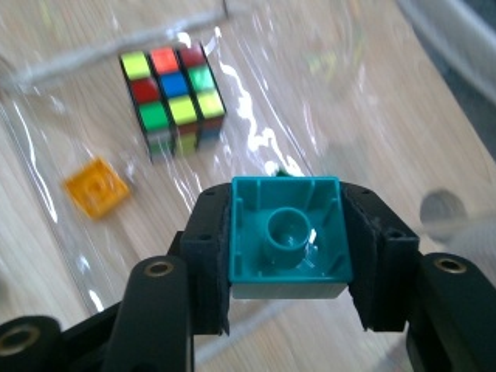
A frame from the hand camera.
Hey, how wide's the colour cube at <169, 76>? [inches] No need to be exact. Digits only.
2
